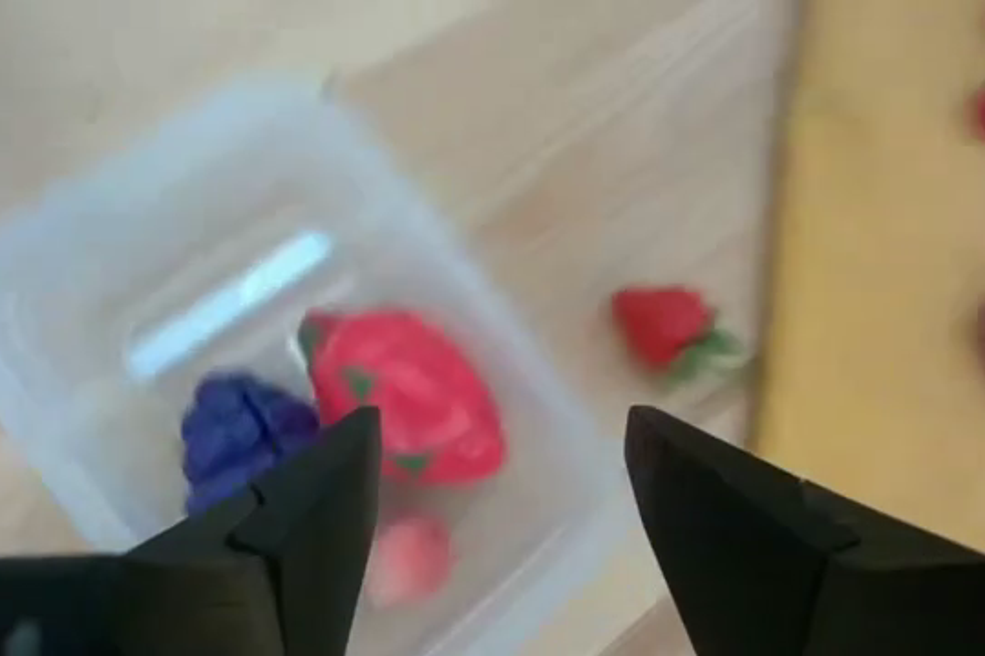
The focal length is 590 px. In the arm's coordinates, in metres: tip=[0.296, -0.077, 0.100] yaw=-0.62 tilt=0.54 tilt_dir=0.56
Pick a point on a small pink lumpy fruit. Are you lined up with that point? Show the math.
Small pink lumpy fruit: at (408, 569)
Spot straight below the gripper: (443, 430)
Gap right in the picture ≈ -0.007 m
Gap up in the picture ≈ -0.042 m
Picture right, in the arm's axes = (cos(yaw), sin(yaw)) = (cos(-0.62), sin(-0.62)) = (0.814, -0.581)
Picture up, in the arm's axes = (-sin(yaw), cos(yaw)) = (0.581, 0.814)
Move = gap right · picture right + gap up · picture up = -0.007 · (0.814, -0.581) + (-0.042) · (0.581, 0.814) = (-0.030, -0.030) m
Target = tip + move = (0.296, -0.077) + (-0.030, -0.030) = (0.266, -0.107) m
Distance to move = √((-0.030)² + (-0.030)²) = 0.042 m
Lined up (within 0.02 m)? 0.042 ≥ 0.02, so no
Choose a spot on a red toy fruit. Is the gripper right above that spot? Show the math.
Red toy fruit: at (388, 364)
Spot straight below the gripper: (443, 430)
Gap right in the picture ≈ -0.016 m
Gap up in the picture ≈ 0.019 m
Picture right, in the arm's axes = (cos(yaw), sin(yaw)) = (cos(-0.62), sin(-0.62)) = (0.814, -0.581)
Picture up, in the arm's axes = (-sin(yaw), cos(yaw)) = (0.581, 0.814)
Move = gap right · picture right + gap up · picture up = -0.016 · (0.814, -0.581) + 0.019 · (0.581, 0.814) = (-0.002, 0.025) m
Target = tip + move = (0.296, -0.077) + (-0.002, 0.025) = (0.294, -0.052) m
Distance to move = √((-0.002)² + 0.025²) = 0.025 m
Lined up (within 0.02 m)? 0.025 ≥ 0.02, so no
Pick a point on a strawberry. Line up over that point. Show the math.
Strawberry: at (664, 317)
Spot straight below the gripper: (443, 430)
Gap right in the picture ≈ 0.086 m
Gap up in the picture ≈ 0.041 m
Picture right, in the arm's axes = (cos(yaw), sin(yaw)) = (cos(-0.62), sin(-0.62)) = (0.814, -0.581)
Picture up, in the arm's axes = (-sin(yaw), cos(yaw)) = (0.581, 0.814)
Move = gap right · picture right + gap up · picture up = 0.086 · (0.814, -0.581) + 0.041 · (0.581, 0.814) = (0.094, -0.017) m
Target = tip + move = (0.296, -0.077) + (0.094, -0.017) = (0.390, -0.094) m
Distance to move = √(0.094² + (-0.017)²) = 0.096 m
Lined up before moving (within 0.02 m)? 0.096 ≥ 0.02, so no
